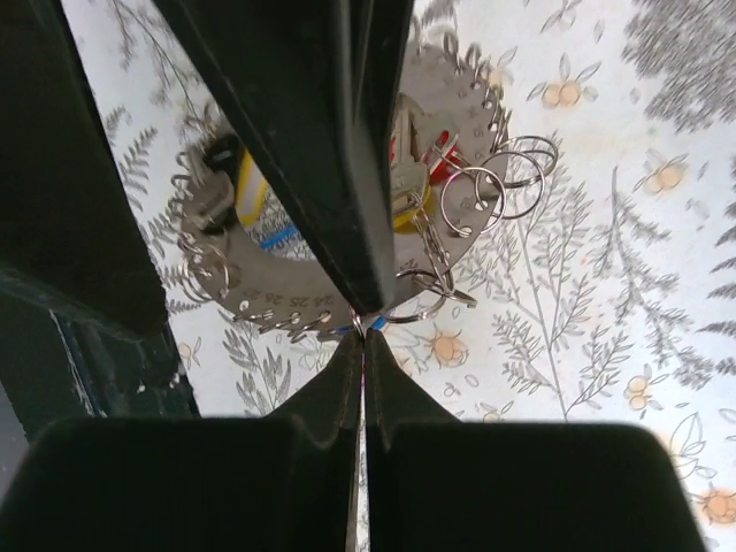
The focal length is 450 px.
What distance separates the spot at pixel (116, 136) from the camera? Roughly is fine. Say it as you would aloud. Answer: nine inches
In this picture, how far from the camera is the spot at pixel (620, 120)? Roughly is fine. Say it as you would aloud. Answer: eight inches
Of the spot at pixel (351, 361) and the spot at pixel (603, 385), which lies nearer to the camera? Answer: the spot at pixel (351, 361)
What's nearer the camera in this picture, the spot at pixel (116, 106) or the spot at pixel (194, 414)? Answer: the spot at pixel (116, 106)
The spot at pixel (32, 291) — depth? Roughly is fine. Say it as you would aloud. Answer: three inches
